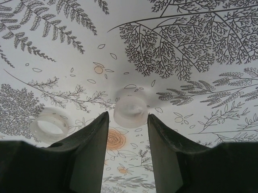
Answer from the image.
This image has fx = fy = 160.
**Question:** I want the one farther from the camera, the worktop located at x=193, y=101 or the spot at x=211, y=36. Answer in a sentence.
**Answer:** Looking at the worktop located at x=193, y=101 and the spot at x=211, y=36, the one further back is the worktop located at x=193, y=101.

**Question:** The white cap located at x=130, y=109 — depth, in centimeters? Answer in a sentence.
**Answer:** The white cap located at x=130, y=109 appears at a camera distance of 15.7 centimeters.

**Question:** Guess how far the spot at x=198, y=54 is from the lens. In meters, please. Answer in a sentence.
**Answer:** In this image, the depth of the spot at x=198, y=54 is roughly 0.123 meters.

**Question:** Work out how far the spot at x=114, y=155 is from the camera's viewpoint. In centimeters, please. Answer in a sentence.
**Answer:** Along the camera's viewing axis, the spot at x=114, y=155 is 21.2 centimeters out.

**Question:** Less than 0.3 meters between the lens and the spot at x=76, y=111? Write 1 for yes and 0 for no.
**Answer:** 1

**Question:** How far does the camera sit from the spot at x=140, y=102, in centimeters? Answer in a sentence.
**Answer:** Along the camera's viewing axis, the spot at x=140, y=102 is 15.4 centimeters out.

